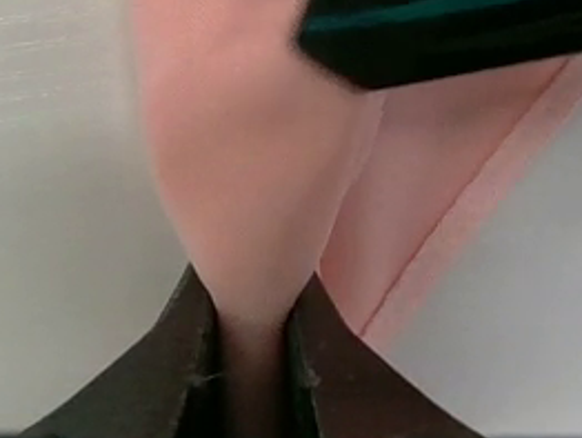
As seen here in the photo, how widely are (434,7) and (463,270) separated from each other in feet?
0.284

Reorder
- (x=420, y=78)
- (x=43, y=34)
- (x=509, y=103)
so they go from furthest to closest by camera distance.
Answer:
1. (x=509, y=103)
2. (x=43, y=34)
3. (x=420, y=78)

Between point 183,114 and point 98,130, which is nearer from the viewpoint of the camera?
point 183,114

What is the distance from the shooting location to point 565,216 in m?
0.181

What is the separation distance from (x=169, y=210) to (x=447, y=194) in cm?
6.5

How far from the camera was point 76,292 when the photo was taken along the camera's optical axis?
0.493 ft

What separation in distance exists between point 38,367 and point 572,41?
105 mm

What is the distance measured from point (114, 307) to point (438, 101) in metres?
0.070

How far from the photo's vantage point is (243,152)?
0.392ft

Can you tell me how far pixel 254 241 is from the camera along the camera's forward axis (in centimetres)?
11.9

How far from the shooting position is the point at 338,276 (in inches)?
6.40

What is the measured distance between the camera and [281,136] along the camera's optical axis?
118 mm

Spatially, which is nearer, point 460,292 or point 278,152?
point 278,152

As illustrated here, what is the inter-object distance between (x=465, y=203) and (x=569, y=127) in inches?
1.06

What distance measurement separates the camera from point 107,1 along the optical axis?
0.452 ft

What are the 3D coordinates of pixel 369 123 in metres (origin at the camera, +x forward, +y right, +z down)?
(0.125, 0.011, -0.014)

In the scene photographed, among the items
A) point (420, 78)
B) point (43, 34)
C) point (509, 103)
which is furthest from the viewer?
point (509, 103)

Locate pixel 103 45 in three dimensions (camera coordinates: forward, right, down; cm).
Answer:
(14.0, -3.1, -2.9)

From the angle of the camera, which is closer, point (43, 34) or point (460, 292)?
point (43, 34)

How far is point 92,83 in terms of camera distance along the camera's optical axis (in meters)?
0.141

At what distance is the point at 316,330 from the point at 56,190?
5.8 centimetres

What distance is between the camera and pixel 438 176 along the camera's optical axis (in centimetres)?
16.6

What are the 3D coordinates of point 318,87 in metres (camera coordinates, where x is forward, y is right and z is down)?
(0.117, 0.004, -0.018)
